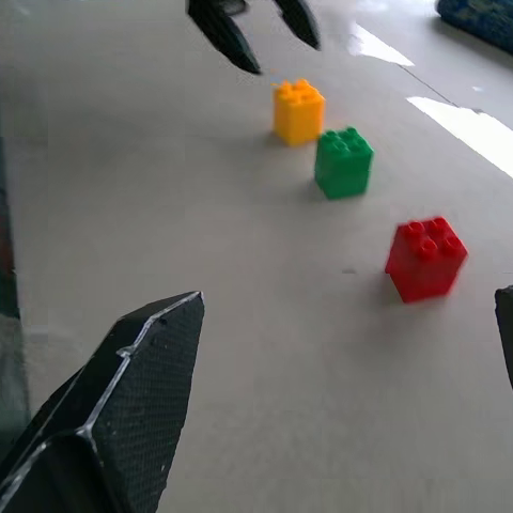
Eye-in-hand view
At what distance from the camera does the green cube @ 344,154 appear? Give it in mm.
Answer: 261 mm.
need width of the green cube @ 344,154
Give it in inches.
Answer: 1.4 in.
